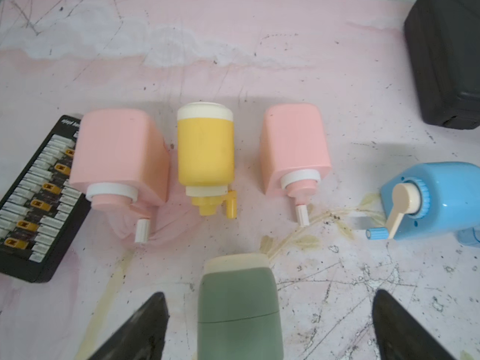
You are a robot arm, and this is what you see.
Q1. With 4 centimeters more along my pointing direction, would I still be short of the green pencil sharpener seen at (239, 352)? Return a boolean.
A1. False

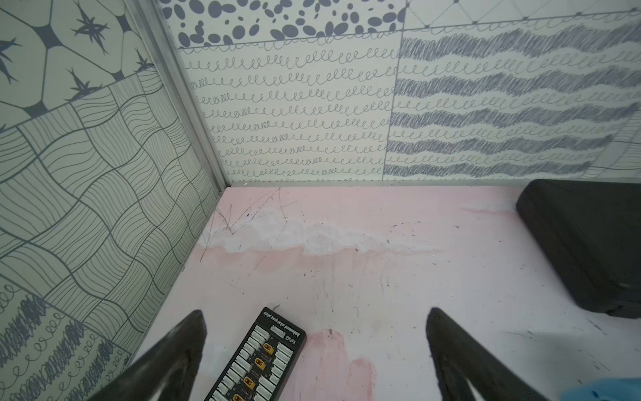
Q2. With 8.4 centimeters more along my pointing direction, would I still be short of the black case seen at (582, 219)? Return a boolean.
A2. True

